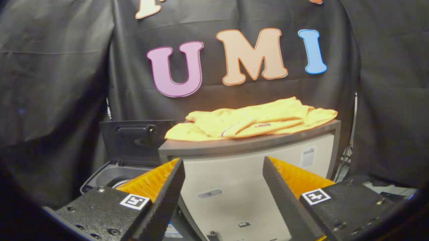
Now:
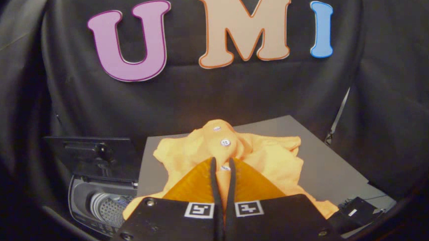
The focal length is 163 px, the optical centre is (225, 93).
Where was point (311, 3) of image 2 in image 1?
[299, 32]
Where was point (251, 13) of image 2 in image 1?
[254, 47]
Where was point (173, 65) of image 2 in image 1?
[206, 85]
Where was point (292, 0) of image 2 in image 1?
[282, 32]
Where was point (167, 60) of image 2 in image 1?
[202, 81]
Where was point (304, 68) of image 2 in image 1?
[304, 84]
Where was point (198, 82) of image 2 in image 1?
[223, 96]
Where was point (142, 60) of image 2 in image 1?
[185, 81]
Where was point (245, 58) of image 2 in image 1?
[254, 78]
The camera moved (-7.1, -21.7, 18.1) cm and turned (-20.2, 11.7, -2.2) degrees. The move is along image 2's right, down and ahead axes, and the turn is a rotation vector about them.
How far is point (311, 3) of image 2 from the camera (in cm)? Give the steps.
Same point in image 1: (299, 32)
Lens distortion: too large to triangulate
Estimated depth ≈ 49.6 cm
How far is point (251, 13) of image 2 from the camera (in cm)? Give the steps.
Same point in image 1: (254, 47)
Lens distortion: too large to triangulate
Estimated depth ≈ 47.7 cm
